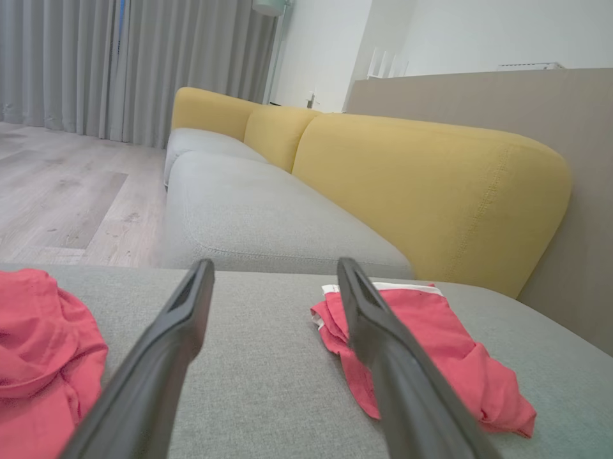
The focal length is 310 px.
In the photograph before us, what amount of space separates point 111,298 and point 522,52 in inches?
63.46

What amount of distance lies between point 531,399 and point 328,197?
40.40 inches

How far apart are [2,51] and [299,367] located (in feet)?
12.488

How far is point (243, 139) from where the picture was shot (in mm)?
2667

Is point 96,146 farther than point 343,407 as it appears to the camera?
Yes

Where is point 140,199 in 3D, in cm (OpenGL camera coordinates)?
(-90.3, 16.4, -162.8)

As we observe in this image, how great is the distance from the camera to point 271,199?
0.847 metres

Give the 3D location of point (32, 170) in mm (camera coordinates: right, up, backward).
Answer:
(-1552, 343, -1606)

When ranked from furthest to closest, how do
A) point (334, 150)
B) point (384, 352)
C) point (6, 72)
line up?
point (6, 72), point (334, 150), point (384, 352)

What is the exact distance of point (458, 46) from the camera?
61.36 inches

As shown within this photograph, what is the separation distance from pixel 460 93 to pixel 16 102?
3.564 meters

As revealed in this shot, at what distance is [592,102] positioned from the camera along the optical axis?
0.834 m

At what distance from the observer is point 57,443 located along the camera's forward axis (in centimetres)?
13.2

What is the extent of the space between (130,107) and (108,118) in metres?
0.240

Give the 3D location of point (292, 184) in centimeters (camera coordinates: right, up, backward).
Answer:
(-5.2, 16.5, -116.4)

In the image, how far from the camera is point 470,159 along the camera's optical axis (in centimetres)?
76.9

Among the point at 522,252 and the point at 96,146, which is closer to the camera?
the point at 522,252

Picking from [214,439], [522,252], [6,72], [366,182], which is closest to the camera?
[214,439]

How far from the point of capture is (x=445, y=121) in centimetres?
124.7

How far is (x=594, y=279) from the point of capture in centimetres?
78.0

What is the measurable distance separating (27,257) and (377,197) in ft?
3.665

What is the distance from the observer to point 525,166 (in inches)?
28.51

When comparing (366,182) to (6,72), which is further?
(6,72)
